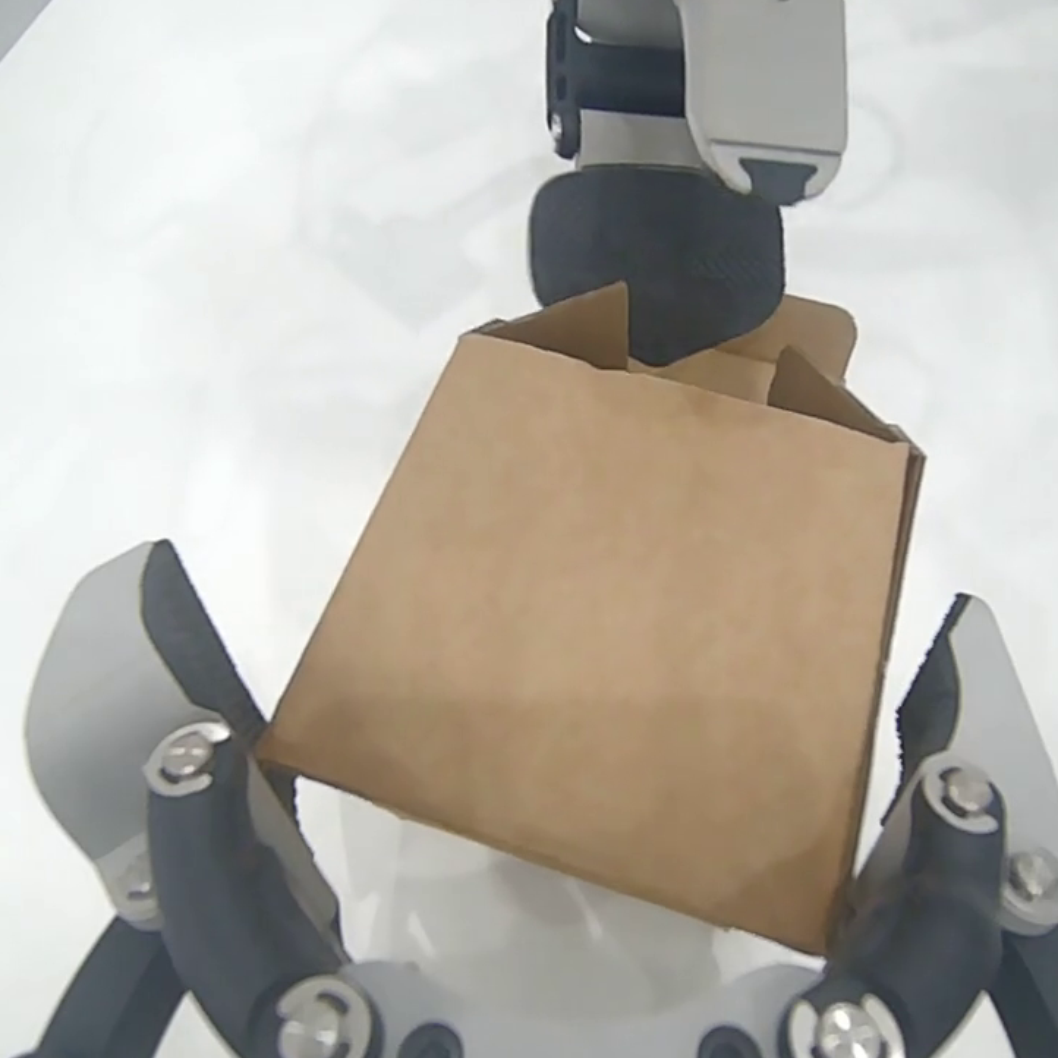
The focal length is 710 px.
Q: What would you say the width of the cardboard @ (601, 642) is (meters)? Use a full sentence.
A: The true width of the cardboard @ (601, 642) is 0.080 m.
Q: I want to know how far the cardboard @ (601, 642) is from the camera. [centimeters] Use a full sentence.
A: The range from the camera to the cardboard @ (601, 642) is 10.0 cm.
